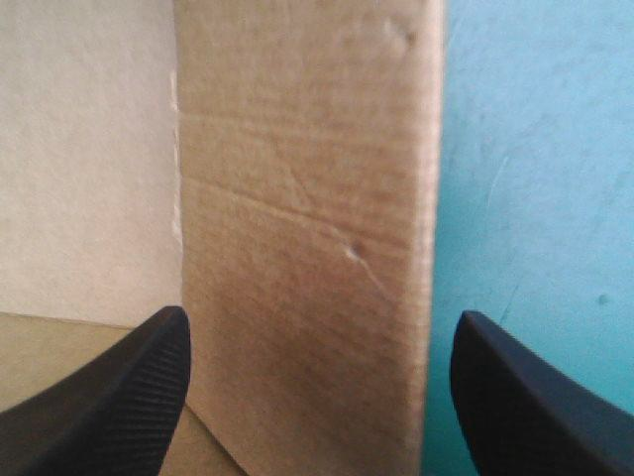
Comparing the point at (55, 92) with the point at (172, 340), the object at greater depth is the point at (55, 92).
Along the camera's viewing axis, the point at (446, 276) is 20.3 centimetres out.
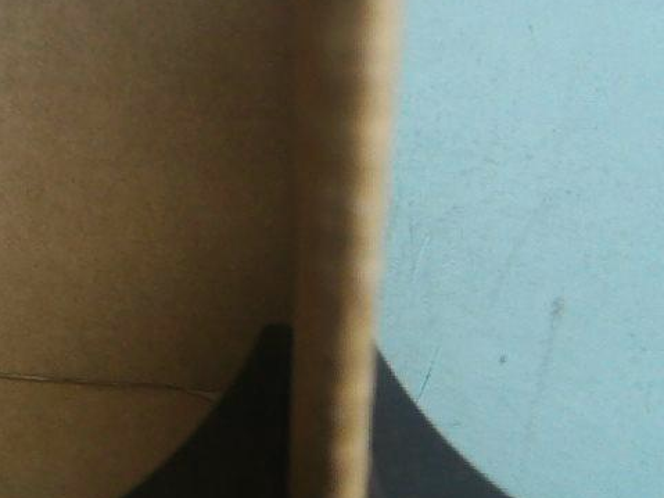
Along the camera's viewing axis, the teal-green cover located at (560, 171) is 35.7 centimetres out.
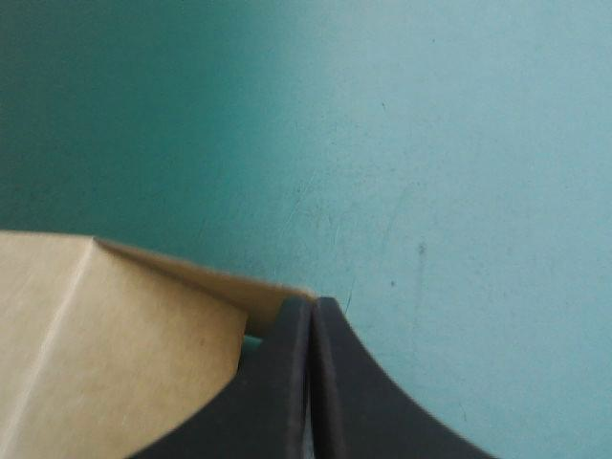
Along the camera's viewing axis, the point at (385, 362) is 36.1 centimetres out.
